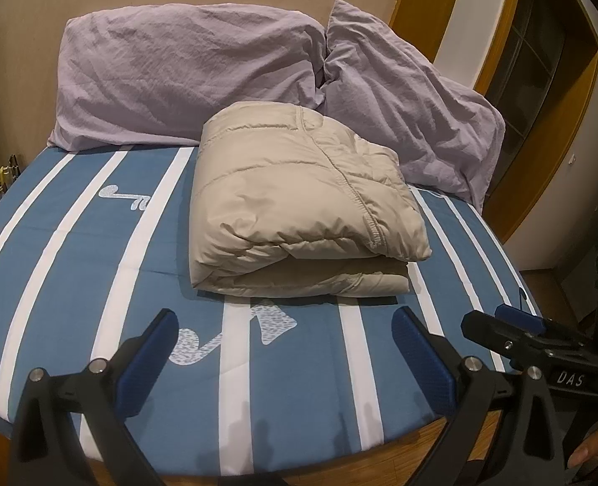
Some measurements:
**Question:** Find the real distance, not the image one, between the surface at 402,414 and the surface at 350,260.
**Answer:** 180 millimeters

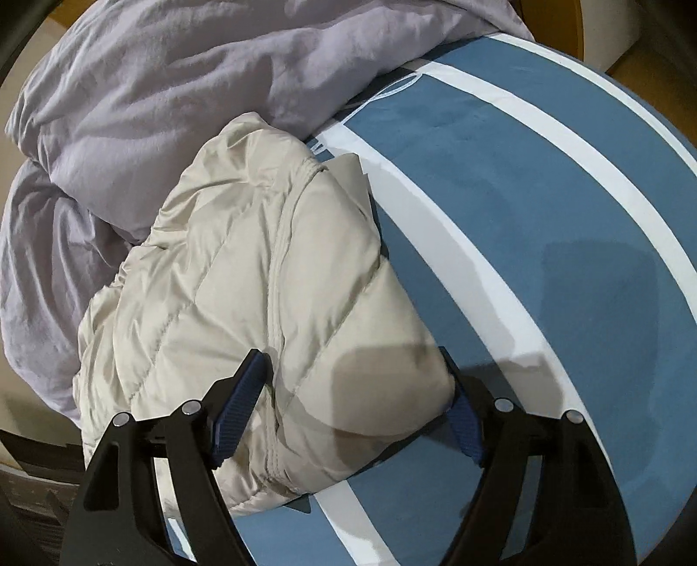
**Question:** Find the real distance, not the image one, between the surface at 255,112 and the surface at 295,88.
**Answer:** 41 millimeters

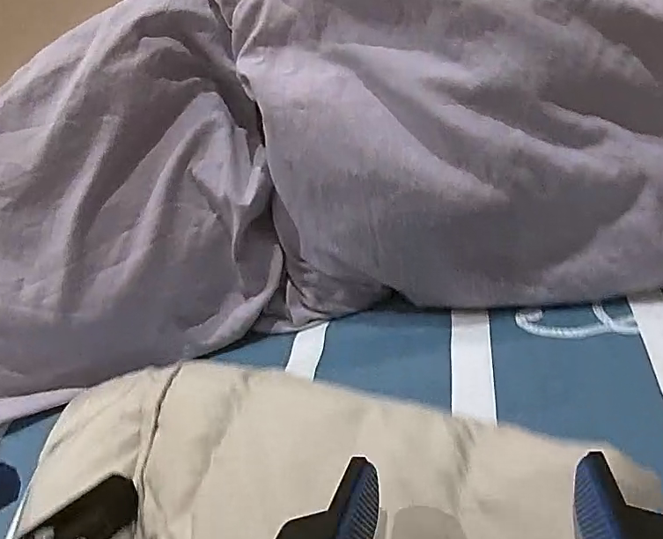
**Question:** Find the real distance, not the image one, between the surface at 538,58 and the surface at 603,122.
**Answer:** 60 millimeters

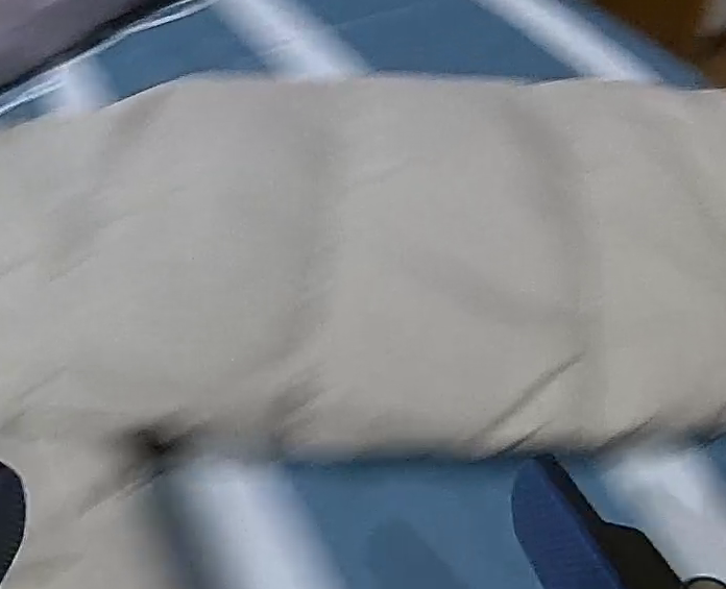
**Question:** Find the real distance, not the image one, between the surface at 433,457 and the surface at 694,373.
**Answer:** 103 millimeters

